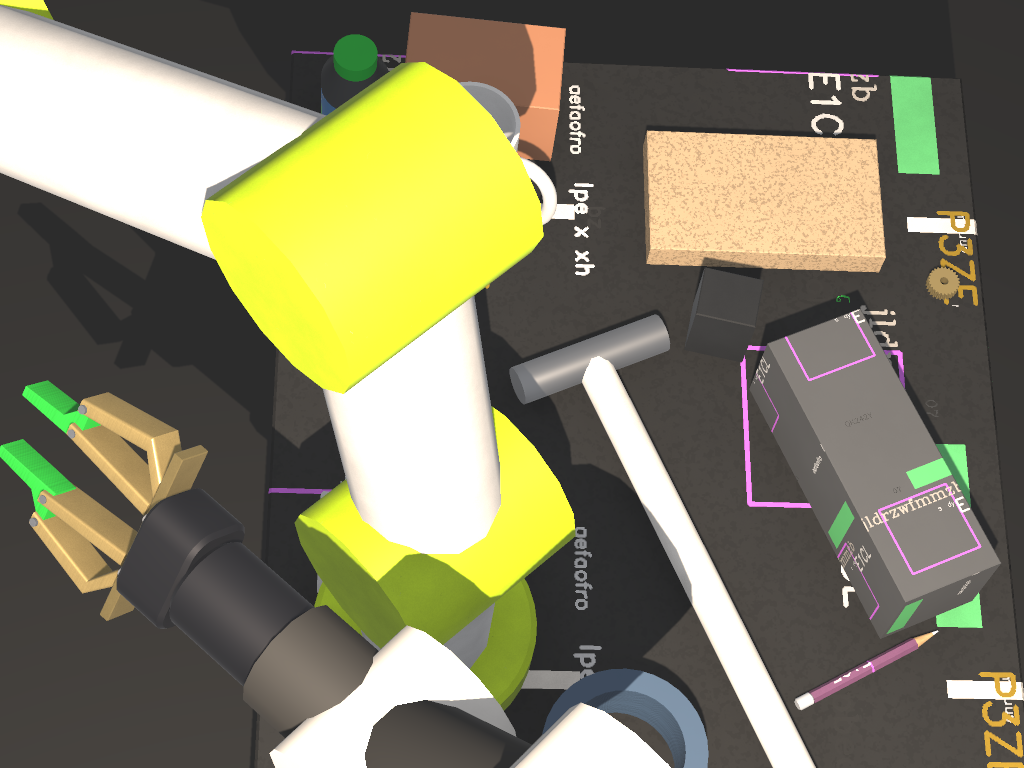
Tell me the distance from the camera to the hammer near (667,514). It's about 1.47 m away.
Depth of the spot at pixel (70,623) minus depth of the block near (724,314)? 0.70 m behind.
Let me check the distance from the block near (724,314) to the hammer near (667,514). ~0.14 m
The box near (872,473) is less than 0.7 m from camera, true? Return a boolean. False
